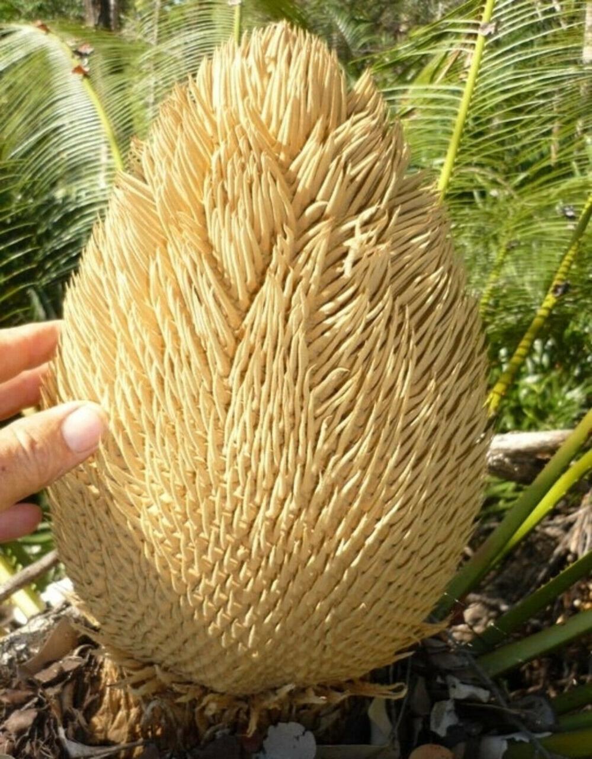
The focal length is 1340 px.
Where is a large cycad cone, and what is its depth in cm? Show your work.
Position in the image: (271, 384)
Endpoints: (262, 689), (280, 29)
Size in pixels = sqrt((280 - 262)^2 + (689 - 29)^2) = 660 px
True size ≈ 23.0 cm
Distance = focal length * true size / size in pixels = 1340 * 23.0 / 660 = 46.7 cm
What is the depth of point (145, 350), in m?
0.459
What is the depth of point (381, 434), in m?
0.464
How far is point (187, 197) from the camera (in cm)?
46.3
